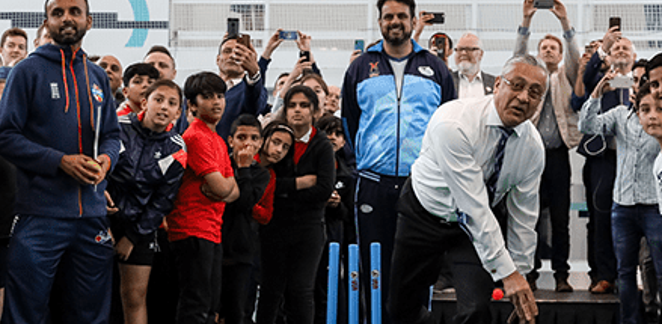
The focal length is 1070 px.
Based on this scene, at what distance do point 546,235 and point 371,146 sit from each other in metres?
3.68

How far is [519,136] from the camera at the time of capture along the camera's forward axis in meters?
4.73

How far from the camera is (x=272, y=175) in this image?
6.94 metres

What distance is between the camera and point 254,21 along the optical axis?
1425cm

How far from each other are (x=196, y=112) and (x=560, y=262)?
12.2 feet

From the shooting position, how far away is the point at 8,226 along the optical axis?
19.9 feet

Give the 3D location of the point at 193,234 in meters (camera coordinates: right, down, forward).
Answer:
(-0.80, 0.42, 6.32)

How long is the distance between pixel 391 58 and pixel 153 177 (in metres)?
1.55

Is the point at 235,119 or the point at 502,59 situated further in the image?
the point at 502,59

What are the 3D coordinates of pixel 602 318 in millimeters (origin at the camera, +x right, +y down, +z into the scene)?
(2116, 1226, 8202)

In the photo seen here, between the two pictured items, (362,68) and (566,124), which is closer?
(362,68)

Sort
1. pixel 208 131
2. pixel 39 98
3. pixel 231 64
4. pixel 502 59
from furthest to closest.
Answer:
1. pixel 502 59
2. pixel 231 64
3. pixel 208 131
4. pixel 39 98

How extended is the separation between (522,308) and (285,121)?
126 inches

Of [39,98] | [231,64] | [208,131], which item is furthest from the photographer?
[231,64]

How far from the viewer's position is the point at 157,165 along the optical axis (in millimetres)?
6139

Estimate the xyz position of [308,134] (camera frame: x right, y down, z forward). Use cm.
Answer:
(-15, -18, 716)

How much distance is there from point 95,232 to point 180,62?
887 centimetres

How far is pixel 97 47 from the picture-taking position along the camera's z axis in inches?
584

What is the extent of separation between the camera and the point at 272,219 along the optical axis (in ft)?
22.8

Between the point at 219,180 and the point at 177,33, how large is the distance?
28.3 ft

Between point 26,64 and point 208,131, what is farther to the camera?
point 208,131

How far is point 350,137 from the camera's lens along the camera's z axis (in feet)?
21.8

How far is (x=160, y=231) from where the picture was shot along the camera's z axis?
651 centimetres
